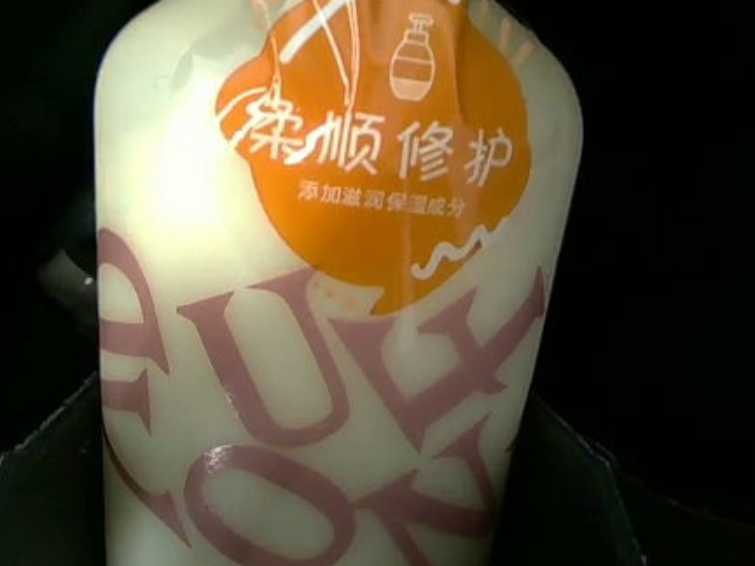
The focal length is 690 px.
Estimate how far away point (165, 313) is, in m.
0.091
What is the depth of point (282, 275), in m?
0.085
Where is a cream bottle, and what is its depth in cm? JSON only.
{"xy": [338, 140], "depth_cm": 8.3}
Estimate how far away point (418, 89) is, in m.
0.084
